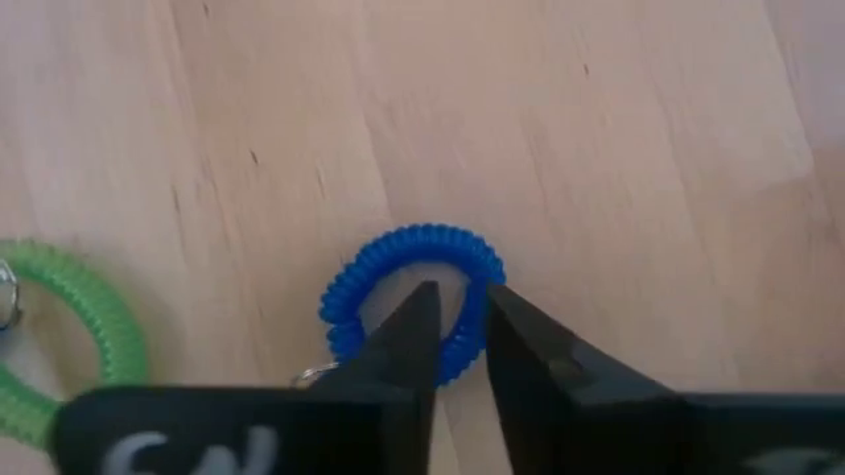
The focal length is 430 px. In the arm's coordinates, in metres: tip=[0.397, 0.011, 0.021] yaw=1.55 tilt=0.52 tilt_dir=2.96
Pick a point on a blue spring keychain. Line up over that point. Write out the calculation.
Blue spring keychain: at (425, 243)
Spot straight below the gripper: (457, 311)
Gap right in the image ~ -0.009 m
Gap up in the image ~ 0.018 m
Image right, in the arm's axes = (cos(yaw), sin(yaw)) = (cos(1.55), sin(1.55)) = (0.021, 1.000)
Image up, in the arm's axes = (-sin(yaw), cos(yaw)) = (-1.000, 0.021)
Move = gap right * image right + gap up * image up = -0.009 * (0.021, 1.000) + 0.018 * (-1.000, 0.021) = (-0.018, -0.009) m
Target = tip + move = (0.397, 0.011) + (-0.018, -0.009) = (0.379, 0.002) m
Length of the move = sqrt((-0.018)**2 + (-0.009)**2) = 0.02012 m
Already lined up (within 0.02 m)? 0.02012 >= 0.02, so no
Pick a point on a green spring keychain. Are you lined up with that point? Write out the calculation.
Green spring keychain: at (62, 338)
Spot straight below the gripper: (457, 311)
Gap right in the image ~ -0.106 m
Gap up in the image ~ -0.007 m
Image right, in the arm's axes = (cos(yaw), sin(yaw)) = (cos(1.55), sin(1.55)) = (0.021, 1.000)
Image up, in the arm's axes = (-sin(yaw), cos(yaw)) = (-1.000, 0.021)
Move = gap right * image right + gap up * image up = -0.106 * (0.021, 1.000) + (-0.007) * (-1.000, 0.021) = (0.005, -0.106) m
Target = tip + move = (0.397, 0.011) + (0.005, -0.106) = (0.402, -0.095) m
Length of the move = sqrt(0.005**2 + (-0.106)**2) = 0.106 m
Lined up (within 0.02 m)? 0.106 >= 0.02, so no
